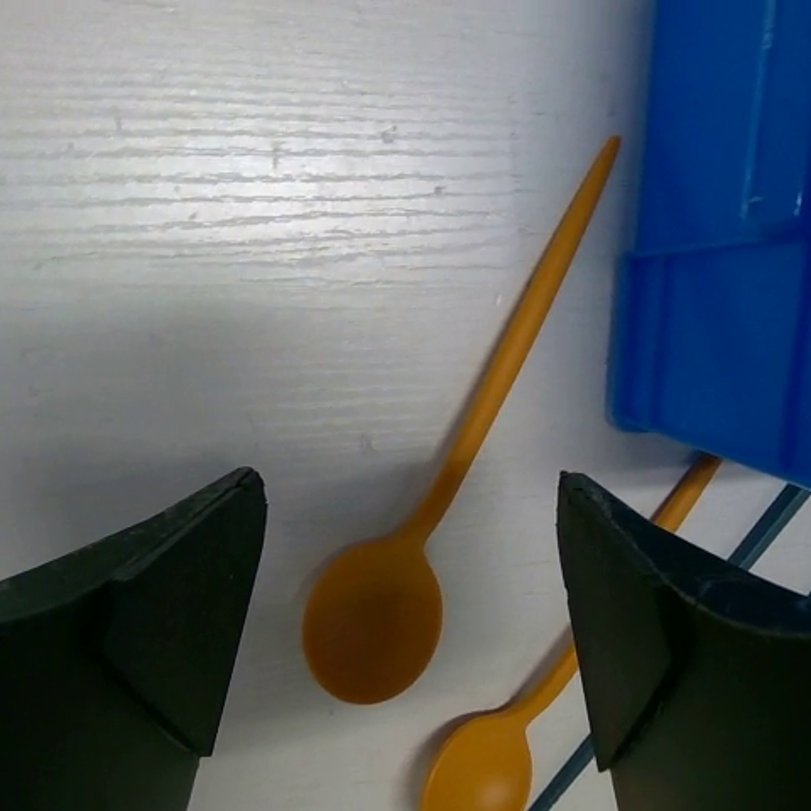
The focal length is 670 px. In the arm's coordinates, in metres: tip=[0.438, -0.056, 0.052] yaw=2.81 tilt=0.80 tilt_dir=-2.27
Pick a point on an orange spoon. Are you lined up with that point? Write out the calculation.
Orange spoon: at (370, 624)
Spot straight below the gripper: (364, 451)
Offset right in the picture ≈ -0.002 m
Offset up in the picture ≈ -0.046 m
Picture right, in the arm's axes = (cos(yaw), sin(yaw)) = (cos(2.81), sin(2.81)) = (-0.946, 0.326)
Picture up, in the arm's axes = (-sin(yaw), cos(yaw)) = (-0.326, -0.946)
Move = offset right × picture right + offset up × picture up = -0.002 × (-0.946, 0.326) + (-0.046) × (-0.326, -0.946) = (0.017, 0.043) m
Goal = tip + move = (0.438, -0.056) + (0.017, 0.043) = (0.455, -0.013) m
Length of the move = √(0.017² + 0.043²) = 0.046 m
Lined up (within 0.02 m)? 0.046 ≥ 0.02, so no
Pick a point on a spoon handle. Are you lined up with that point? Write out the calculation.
Spoon handle: at (551, 269)
Spot straight below the gripper: (364, 451)
Offset right in the picture ≈ 0.054 m
Offset up in the picture ≈ 0.051 m
Picture right, in the arm's axes = (cos(yaw), sin(yaw)) = (cos(2.81), sin(2.81)) = (-0.946, 0.326)
Picture up, in the arm's axes = (-sin(yaw), cos(yaw)) = (-0.326, -0.946)
Move = offset right × picture right + offset up × picture up = 0.054 × (-0.946, 0.326) + 0.051 × (-0.326, -0.946) = (-0.068, -0.031) m
Goal = tip + move = (0.438, -0.056) + (-0.068, -0.031) = (0.370, -0.087) m
Length of the move = √((-0.068)² + (-0.031)²) = 0.075 m
Lined up (within 0.02 m)? 0.075 ≥ 0.02, so no
